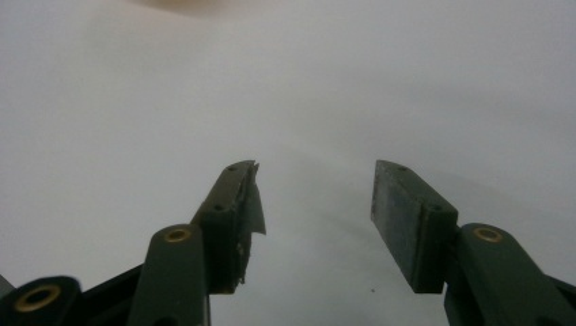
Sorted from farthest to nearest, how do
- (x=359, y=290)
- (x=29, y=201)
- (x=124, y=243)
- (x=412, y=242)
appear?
(x=29, y=201) → (x=124, y=243) → (x=359, y=290) → (x=412, y=242)

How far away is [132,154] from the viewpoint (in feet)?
0.604

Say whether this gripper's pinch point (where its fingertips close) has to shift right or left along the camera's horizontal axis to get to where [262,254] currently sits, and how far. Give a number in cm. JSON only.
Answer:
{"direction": "left", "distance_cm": 2.1}

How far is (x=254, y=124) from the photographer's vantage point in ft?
0.578

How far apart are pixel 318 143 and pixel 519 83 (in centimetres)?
11.2

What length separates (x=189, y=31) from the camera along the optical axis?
21.7 centimetres

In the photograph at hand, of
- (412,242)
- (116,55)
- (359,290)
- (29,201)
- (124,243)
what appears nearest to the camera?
(412,242)

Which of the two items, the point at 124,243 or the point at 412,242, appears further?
the point at 124,243

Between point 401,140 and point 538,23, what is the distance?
0.354 ft

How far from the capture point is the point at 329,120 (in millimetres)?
168

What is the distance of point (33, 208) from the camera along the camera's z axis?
18.2cm

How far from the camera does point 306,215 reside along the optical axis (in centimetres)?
15.0

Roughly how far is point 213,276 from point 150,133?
142 mm

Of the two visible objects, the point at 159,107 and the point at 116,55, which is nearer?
the point at 159,107

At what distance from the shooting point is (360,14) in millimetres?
194

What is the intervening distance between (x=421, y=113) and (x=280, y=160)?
8.1 cm

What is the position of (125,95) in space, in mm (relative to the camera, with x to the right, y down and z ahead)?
(-112, -47, 204)

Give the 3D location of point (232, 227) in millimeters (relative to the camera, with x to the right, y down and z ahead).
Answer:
(-13, 16, 72)

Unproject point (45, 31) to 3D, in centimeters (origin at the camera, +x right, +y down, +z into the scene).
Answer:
(-20.5, -11.1, 24.9)

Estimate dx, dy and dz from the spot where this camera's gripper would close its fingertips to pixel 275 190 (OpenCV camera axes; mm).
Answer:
(-15, 8, 46)

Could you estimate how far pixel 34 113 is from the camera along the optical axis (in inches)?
8.42

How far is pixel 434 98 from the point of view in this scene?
0.162 metres

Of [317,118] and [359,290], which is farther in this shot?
[317,118]

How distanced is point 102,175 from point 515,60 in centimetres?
25.0

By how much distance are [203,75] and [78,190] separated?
10.7 centimetres

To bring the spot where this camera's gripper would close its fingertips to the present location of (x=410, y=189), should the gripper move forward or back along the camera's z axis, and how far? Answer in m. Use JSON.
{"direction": "back", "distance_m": 0.031}

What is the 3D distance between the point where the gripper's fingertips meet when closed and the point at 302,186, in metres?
0.044
